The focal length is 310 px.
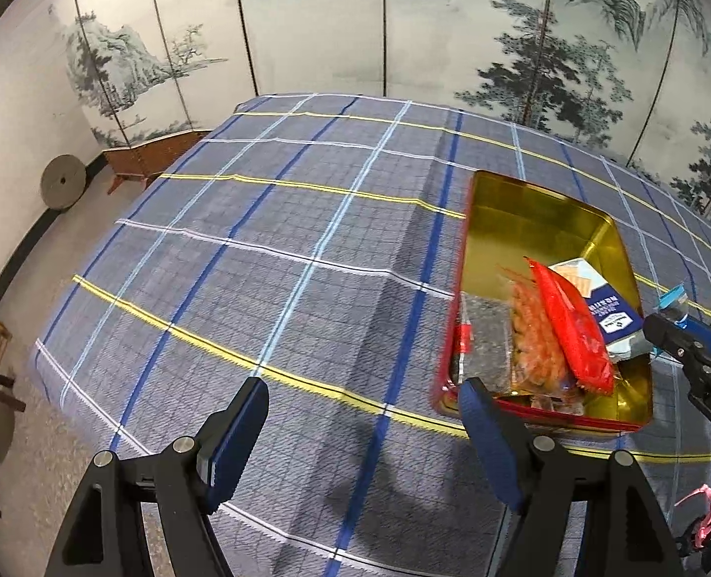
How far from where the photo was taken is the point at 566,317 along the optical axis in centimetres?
16.0

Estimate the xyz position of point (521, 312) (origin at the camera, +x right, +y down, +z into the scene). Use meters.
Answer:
(0.106, 0.015, 0.175)

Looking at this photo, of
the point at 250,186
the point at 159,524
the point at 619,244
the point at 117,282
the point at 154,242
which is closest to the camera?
the point at 159,524

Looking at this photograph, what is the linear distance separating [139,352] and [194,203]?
208 mm

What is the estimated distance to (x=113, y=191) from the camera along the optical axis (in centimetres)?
161.6

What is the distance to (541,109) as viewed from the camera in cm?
74.4

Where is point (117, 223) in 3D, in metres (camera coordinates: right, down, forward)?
(-0.355, -0.101, 0.351)

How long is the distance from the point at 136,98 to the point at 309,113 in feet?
4.488

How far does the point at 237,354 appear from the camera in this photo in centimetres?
23.0

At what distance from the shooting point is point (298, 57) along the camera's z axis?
0.857m

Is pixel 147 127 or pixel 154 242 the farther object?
pixel 147 127

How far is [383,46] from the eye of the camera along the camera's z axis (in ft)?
2.581

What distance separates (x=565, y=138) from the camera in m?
0.793

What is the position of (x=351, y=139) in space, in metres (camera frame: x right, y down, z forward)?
(-0.007, -0.222, 0.421)

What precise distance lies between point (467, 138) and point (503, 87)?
593mm

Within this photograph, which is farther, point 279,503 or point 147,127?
point 147,127

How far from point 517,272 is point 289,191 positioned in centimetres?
26.6

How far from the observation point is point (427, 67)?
801 millimetres

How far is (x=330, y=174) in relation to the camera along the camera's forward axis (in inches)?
14.38

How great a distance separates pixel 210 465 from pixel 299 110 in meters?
0.590

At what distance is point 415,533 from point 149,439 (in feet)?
0.695

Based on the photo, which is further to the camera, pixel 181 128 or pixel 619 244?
pixel 181 128

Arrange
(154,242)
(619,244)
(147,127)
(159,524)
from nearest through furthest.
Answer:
(159,524) < (619,244) < (154,242) < (147,127)
